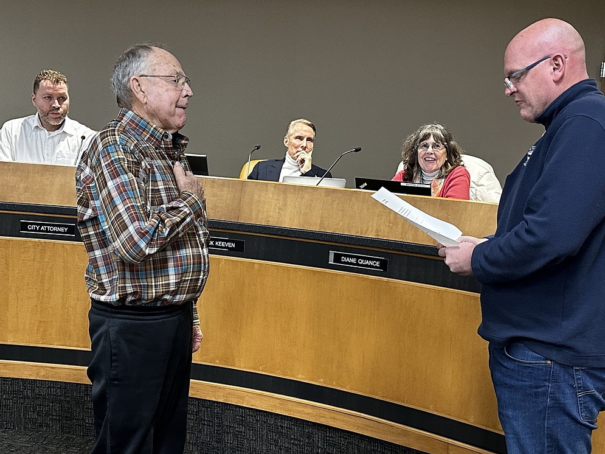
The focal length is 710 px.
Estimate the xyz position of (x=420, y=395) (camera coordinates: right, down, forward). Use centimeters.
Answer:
(42, 59, 248)

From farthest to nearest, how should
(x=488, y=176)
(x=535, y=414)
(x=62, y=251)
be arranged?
(x=488, y=176), (x=62, y=251), (x=535, y=414)

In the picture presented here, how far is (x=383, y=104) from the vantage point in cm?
644

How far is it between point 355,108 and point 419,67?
2.23ft

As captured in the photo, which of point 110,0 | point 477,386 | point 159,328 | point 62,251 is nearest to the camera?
point 159,328

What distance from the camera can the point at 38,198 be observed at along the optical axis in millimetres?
2854

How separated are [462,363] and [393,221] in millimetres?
538

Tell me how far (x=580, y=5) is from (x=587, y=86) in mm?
5124

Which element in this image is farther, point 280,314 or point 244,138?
point 244,138

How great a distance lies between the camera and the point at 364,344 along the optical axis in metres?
2.58

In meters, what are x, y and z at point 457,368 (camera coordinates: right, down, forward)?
(0.53, 0.48, 2.39)

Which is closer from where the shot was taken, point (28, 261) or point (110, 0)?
point (28, 261)

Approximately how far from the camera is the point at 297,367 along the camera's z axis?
8.88 ft

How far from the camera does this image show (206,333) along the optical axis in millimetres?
2804

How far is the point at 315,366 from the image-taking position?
8.79ft

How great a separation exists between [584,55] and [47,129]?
3441 millimetres

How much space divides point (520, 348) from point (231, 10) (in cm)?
557

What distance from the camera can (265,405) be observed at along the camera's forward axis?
275cm

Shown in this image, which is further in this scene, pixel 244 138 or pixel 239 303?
pixel 244 138

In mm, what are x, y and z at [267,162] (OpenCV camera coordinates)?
(-227, -424, 4629)

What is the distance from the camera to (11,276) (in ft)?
9.49

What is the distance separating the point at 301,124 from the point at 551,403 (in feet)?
10.8

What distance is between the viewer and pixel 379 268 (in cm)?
253
